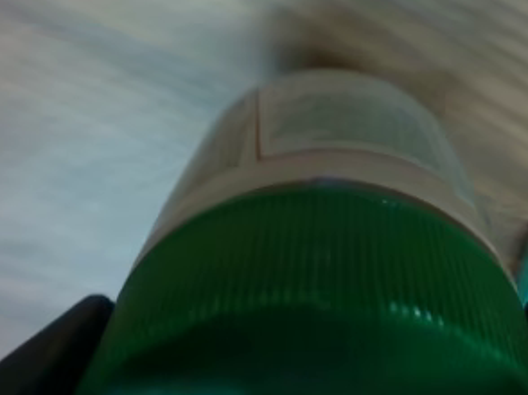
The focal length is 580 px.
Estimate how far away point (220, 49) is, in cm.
17.8
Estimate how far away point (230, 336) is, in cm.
6.5
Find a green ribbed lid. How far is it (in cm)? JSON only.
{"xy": [320, 322], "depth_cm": 6.4}
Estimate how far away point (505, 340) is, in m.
0.070
